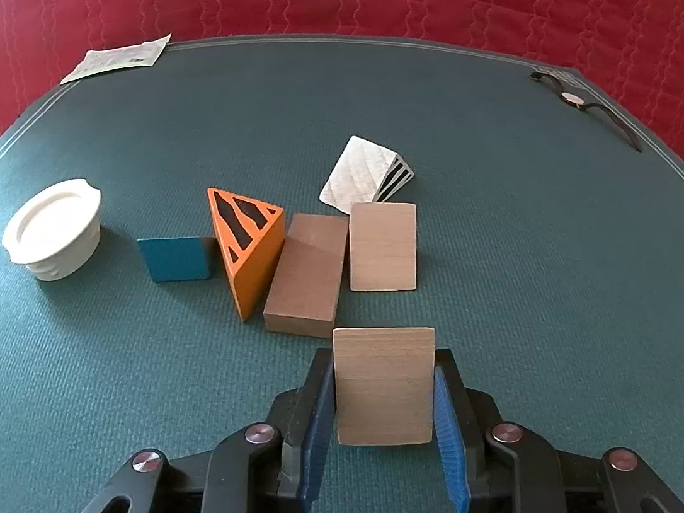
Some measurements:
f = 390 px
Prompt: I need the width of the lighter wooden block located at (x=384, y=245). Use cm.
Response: 3.0 cm wide.

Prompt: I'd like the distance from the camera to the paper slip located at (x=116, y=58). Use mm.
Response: It's about 362 mm away.

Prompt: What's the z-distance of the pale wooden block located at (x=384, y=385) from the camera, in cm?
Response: 10.8 cm from the camera.

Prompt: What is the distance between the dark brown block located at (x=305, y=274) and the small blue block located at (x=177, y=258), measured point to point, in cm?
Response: About 5.7 cm, straight-line.

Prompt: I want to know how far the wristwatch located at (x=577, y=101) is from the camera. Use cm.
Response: 39.5 cm, roughly.

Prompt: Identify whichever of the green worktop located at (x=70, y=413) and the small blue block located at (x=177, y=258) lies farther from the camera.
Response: The small blue block is deeper.

